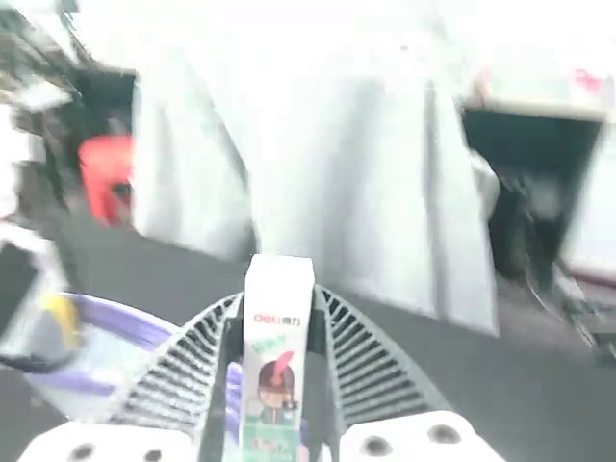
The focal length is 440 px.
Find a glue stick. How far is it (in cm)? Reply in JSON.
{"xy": [277, 355], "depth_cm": 12.2}
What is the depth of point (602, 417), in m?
0.350
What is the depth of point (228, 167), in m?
0.638
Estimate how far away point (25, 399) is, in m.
0.398
